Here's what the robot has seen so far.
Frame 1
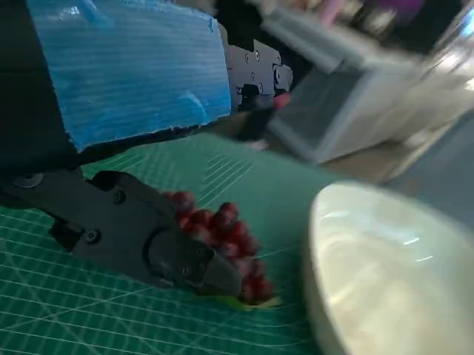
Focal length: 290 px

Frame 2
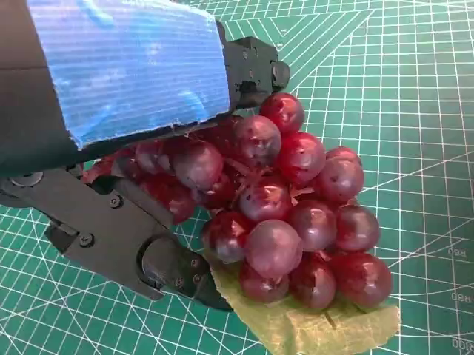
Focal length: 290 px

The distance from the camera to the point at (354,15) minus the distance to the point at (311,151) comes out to 11.0 centimeters.
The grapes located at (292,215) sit 10.0 centimeters from the camera.
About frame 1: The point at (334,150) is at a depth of 192.1 centimeters.
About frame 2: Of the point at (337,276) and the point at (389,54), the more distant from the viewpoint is the point at (389,54).
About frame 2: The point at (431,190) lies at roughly 13.3 centimeters from the camera.
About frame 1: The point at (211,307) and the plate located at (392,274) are 21.2 centimeters apart.
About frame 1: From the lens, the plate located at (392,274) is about 31.6 centimeters away.
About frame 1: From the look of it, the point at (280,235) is 31.0 centimeters from the camera.
